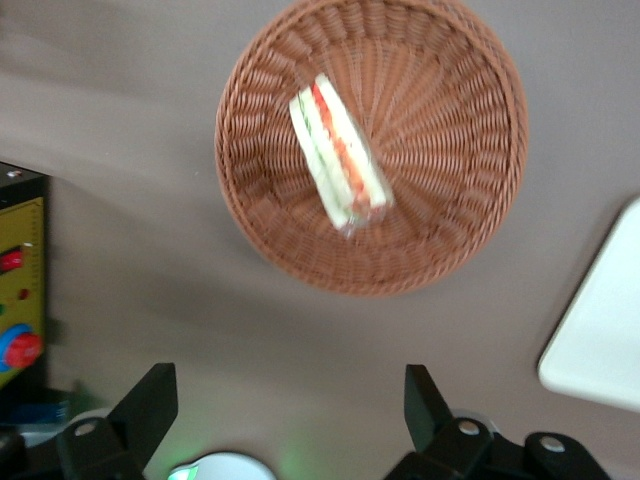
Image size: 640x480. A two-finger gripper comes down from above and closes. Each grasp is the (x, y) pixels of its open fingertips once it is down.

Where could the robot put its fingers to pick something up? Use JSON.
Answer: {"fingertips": [[310, 191], [383, 156]]}

